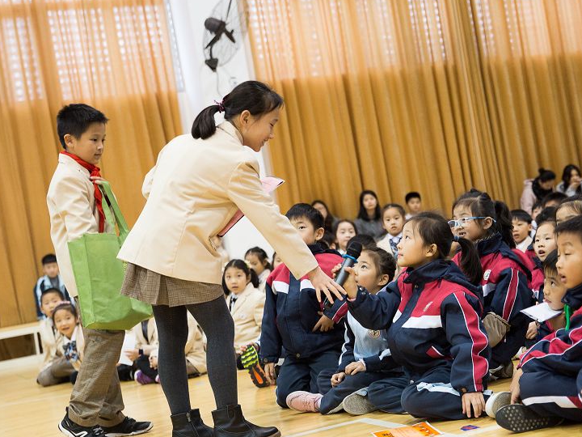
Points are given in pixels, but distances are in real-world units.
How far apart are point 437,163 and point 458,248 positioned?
5344mm

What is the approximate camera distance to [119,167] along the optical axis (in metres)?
7.65

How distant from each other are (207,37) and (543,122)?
3.98 metres

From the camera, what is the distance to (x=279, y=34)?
26.3 feet

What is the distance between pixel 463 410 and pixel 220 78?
5.57 meters

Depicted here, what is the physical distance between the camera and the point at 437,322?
2.67 metres

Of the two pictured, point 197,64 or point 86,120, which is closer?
point 86,120

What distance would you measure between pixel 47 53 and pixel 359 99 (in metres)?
3.07

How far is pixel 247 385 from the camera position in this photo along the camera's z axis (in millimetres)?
4264

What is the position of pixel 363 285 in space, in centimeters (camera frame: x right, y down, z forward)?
(29, 27, 321)

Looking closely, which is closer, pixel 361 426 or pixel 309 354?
pixel 361 426

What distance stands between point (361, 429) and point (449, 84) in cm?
649

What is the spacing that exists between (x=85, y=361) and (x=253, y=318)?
1965mm

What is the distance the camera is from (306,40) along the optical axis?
8.12 meters

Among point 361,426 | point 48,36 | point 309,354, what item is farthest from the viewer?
point 48,36

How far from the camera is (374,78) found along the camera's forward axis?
8.35 meters

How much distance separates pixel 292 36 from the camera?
8.07 m

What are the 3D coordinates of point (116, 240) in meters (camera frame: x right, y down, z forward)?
(-0.66, 0.08, 3.03)

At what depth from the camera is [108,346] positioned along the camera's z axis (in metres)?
3.03

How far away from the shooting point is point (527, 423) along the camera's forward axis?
2267mm

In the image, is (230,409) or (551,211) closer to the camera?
(230,409)

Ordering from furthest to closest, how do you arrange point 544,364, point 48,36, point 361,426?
point 48,36
point 361,426
point 544,364

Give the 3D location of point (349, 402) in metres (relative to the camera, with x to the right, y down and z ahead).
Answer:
(0.22, 0.68, 2.92)
